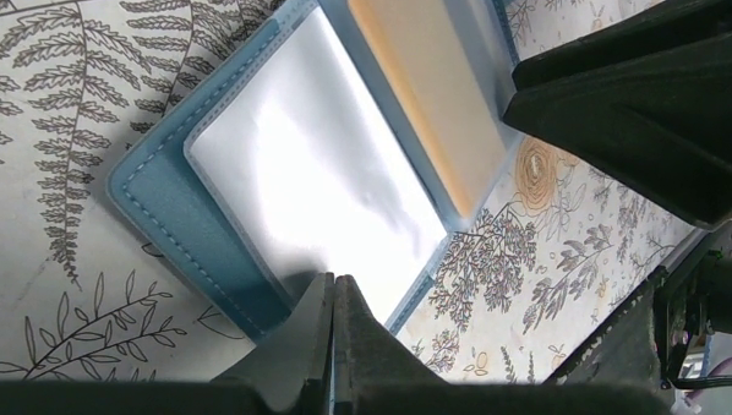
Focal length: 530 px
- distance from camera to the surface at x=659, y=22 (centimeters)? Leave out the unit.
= 18.1
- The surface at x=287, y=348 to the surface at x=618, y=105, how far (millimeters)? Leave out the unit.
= 142
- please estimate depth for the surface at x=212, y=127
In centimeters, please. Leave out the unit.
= 12.0
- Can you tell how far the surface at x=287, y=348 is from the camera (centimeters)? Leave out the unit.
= 8.9
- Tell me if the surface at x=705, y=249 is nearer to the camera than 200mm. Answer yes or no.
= No.
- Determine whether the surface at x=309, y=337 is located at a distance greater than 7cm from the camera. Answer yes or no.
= Yes.
